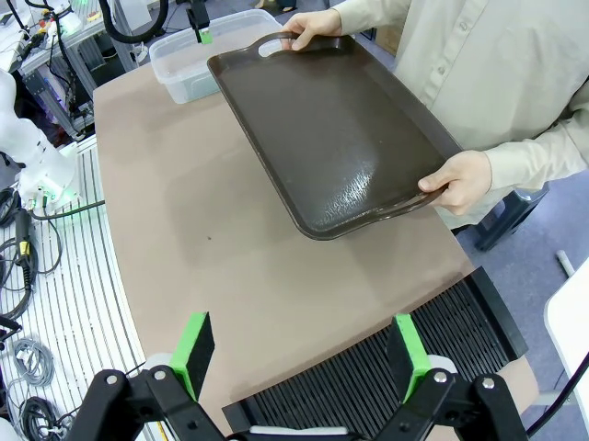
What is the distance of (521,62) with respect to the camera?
0.370 m

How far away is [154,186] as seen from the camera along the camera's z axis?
2.114 ft

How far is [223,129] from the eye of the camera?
70.1 cm

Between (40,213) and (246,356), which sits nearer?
(246,356)

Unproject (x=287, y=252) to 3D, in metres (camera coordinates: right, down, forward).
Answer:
(-0.013, 0.044, 0.578)

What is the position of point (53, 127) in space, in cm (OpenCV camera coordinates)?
(-161.1, -66.7, 173.7)

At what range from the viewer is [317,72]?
0.536 metres

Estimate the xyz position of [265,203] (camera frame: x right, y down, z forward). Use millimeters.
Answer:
(-55, -44, 619)

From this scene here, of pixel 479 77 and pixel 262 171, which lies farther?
pixel 262 171

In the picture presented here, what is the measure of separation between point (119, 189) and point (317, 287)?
463mm

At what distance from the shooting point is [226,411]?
443mm

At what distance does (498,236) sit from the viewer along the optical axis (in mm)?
1374

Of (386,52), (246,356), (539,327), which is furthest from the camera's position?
(386,52)

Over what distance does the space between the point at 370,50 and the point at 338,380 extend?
7.393 feet

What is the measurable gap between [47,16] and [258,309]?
1895mm

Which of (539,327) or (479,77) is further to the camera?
(539,327)

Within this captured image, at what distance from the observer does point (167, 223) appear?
1.991 feet

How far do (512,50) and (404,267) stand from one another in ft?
1.335

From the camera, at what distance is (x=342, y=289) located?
0.546 m

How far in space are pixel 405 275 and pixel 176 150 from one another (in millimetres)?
531

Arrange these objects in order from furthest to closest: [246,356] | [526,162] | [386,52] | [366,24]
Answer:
1. [386,52]
2. [366,24]
3. [246,356]
4. [526,162]

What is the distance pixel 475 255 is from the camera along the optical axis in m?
1.467

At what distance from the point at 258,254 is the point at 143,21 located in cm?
267.0
